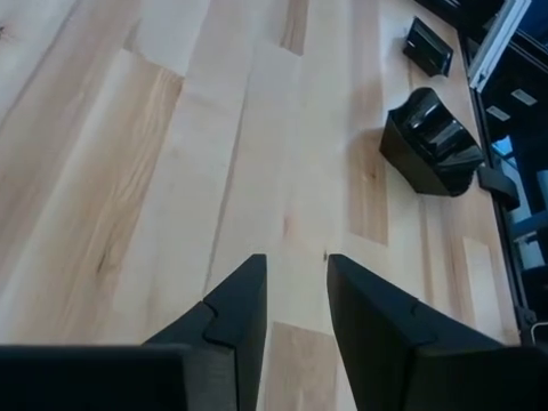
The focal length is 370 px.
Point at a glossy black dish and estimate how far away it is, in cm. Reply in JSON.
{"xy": [429, 147], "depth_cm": 31.1}
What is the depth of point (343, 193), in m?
0.279
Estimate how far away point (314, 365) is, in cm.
21.3
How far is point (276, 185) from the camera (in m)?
0.253
